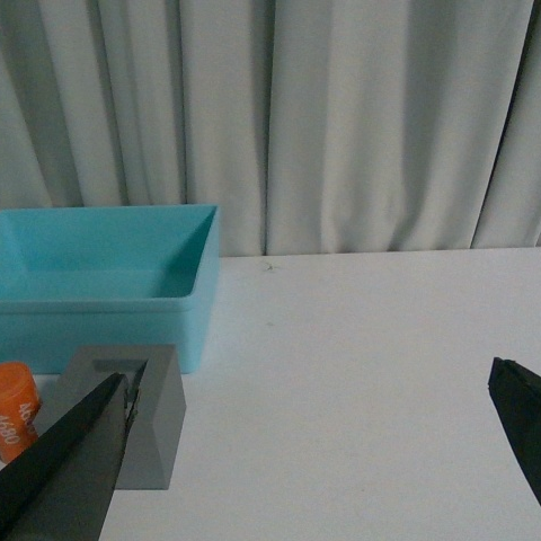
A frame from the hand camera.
In the robot's wrist image, does the tool tip move up or down to aim at the orange cylinder at (5, 409)? Answer in a sentence.
To point right at the orange cylinder at (5, 409), the image-frame shift for the gripper is down.
How far must the arm move sideways so the gripper is aligned with the square-recess cube at (141, 409), in centimeters? Answer in a sentence.
To line the gripper up with the square-recess cube at (141, 409), it needs to move 9 centimetres left.
what sideways move puts the gripper in line with the orange cylinder at (5, 409), in centimeters? Answer in a sentence.
Seen from the wrist camera, the orange cylinder at (5, 409) is offset from the fingertips by 21 centimetres left.
